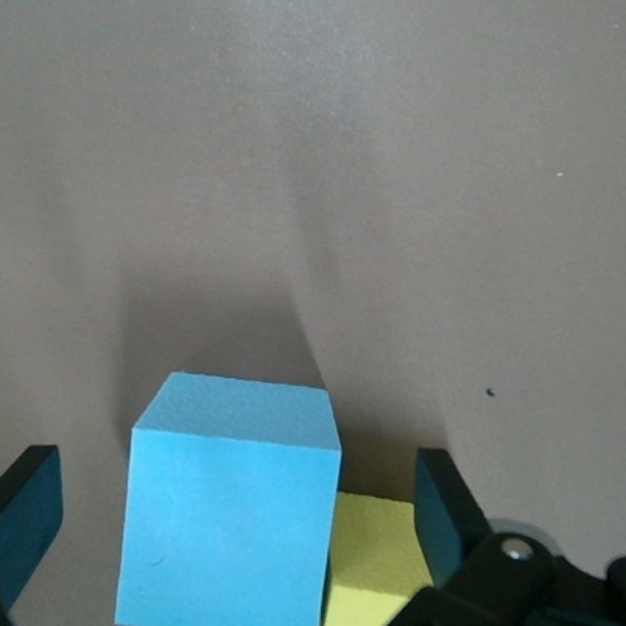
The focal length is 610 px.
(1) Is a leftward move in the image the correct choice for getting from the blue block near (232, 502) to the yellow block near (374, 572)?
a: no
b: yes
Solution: a
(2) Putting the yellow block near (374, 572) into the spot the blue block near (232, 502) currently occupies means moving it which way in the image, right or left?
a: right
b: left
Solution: b
